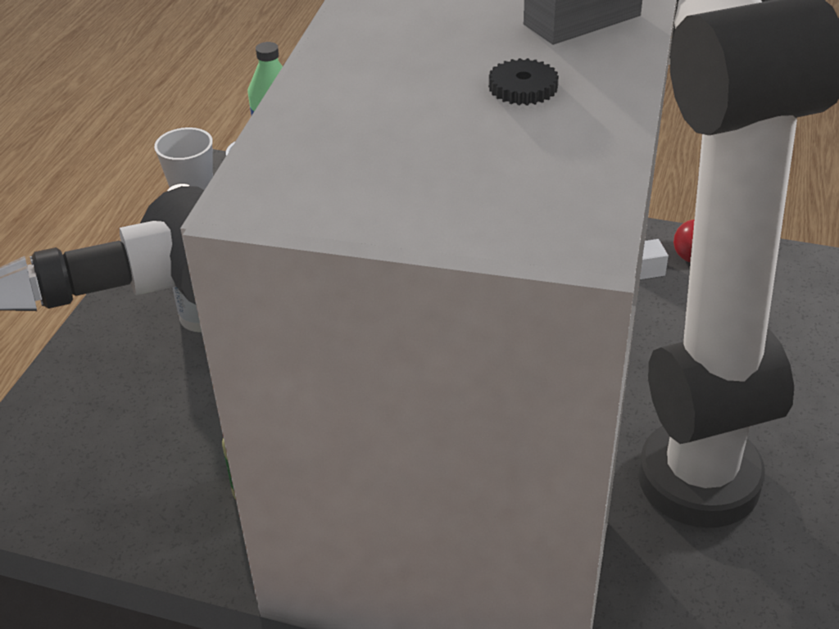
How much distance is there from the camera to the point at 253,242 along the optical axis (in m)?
0.578

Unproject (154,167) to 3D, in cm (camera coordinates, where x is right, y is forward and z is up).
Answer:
(-66.0, 286.8, 36.6)

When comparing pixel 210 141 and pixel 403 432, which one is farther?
pixel 210 141

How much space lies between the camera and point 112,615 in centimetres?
82.0

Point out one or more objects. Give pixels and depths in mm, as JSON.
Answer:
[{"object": "cup", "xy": [185, 148], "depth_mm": 1625}, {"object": "cube", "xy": [654, 260], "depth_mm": 1462}]

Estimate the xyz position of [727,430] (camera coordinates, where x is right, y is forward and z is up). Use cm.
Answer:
(29.5, 110.7, -11.1)

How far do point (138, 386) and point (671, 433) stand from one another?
62.2 cm

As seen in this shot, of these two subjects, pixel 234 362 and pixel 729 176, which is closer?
pixel 234 362

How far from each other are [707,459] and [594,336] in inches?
24.98

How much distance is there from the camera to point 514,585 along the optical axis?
2.346ft

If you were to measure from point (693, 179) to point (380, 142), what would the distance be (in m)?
2.245

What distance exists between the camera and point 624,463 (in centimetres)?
125.2

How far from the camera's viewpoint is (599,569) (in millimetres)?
1136

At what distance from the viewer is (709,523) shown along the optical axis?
1175mm

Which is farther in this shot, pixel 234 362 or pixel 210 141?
pixel 210 141

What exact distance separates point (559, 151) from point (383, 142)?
9.7 centimetres

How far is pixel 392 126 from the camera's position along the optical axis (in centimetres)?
65.5

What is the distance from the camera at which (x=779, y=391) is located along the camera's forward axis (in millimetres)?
1093
